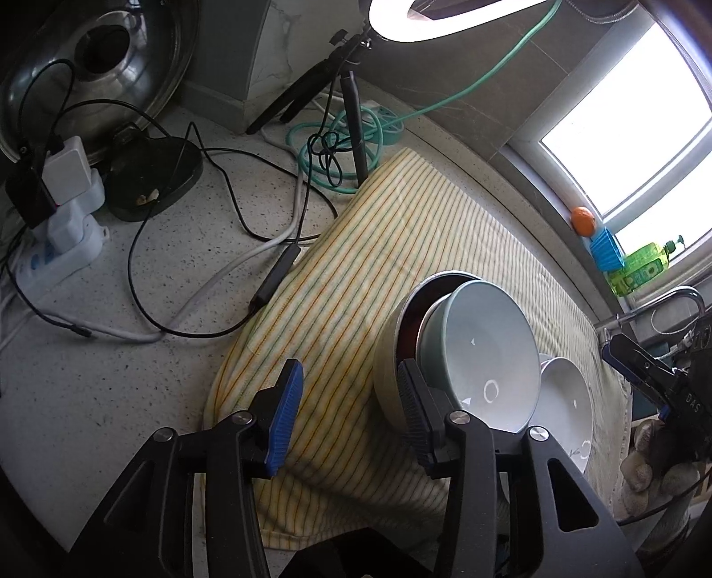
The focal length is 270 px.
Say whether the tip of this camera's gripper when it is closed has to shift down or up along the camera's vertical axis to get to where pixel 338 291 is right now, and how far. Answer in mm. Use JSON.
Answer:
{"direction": "up", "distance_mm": 39}

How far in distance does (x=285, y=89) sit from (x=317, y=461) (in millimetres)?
481

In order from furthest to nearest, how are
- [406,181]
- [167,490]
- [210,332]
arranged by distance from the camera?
[406,181]
[210,332]
[167,490]

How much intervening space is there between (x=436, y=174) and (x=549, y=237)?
0.342 meters

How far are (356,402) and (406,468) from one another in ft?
0.249

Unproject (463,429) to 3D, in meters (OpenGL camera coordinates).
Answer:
(0.034, -0.040, -0.069)

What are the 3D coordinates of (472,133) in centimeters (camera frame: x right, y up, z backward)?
(24.3, 32.4, -43.6)

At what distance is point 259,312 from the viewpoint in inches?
8.44

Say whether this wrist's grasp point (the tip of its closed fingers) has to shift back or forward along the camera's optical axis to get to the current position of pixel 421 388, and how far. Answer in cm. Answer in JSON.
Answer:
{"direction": "back", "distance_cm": 3.9}

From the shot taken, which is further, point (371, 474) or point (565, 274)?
point (565, 274)

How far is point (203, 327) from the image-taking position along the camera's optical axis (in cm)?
21.1

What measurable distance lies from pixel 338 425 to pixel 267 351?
7.9 centimetres

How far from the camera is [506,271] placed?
346mm

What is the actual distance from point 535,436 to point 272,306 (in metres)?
0.192

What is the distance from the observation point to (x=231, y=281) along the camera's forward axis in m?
0.237

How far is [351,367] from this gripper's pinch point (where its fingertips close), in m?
0.088

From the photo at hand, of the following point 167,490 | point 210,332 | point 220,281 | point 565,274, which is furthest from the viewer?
point 565,274

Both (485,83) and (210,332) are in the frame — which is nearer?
(210,332)

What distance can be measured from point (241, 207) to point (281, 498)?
28.4 centimetres

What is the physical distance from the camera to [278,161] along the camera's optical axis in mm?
318

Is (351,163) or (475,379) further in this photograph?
(351,163)

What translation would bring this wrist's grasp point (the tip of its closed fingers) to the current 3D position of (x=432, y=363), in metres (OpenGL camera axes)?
(0.045, -0.002, -0.012)

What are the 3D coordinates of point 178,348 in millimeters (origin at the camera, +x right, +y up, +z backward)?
(-146, -45, -196)

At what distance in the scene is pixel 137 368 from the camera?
0.174m

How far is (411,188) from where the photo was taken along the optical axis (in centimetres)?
33.8

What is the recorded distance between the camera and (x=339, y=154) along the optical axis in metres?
0.365

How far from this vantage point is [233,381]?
17.8cm
